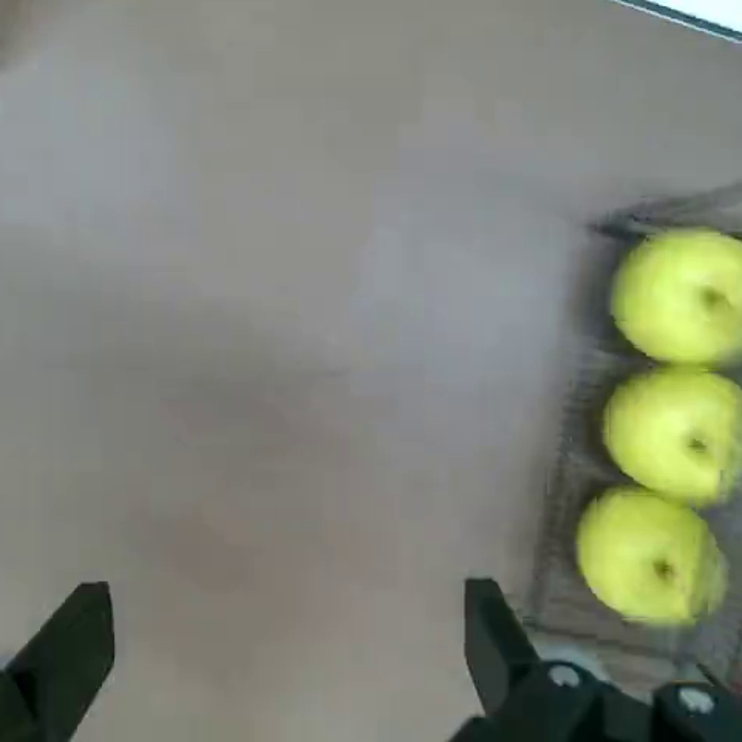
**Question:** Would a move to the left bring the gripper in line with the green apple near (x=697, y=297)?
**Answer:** no

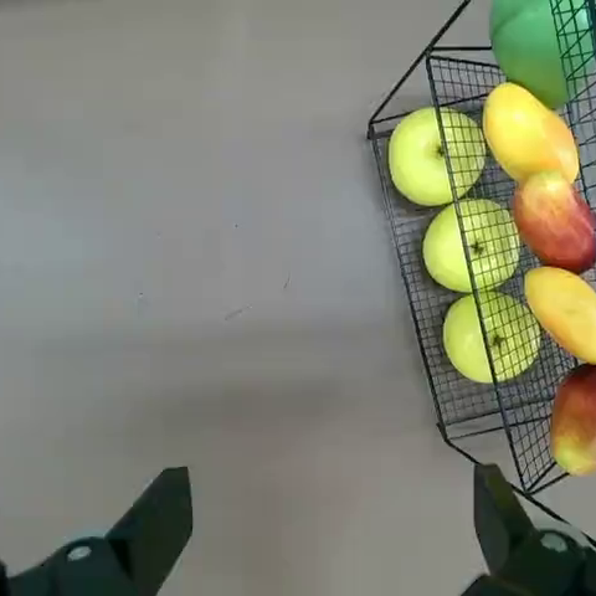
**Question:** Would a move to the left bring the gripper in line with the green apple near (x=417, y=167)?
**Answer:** no

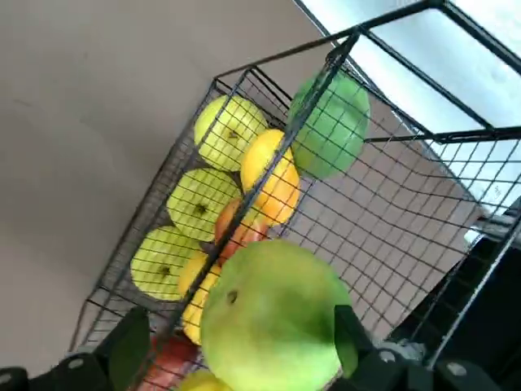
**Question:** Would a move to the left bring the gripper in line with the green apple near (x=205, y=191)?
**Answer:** yes

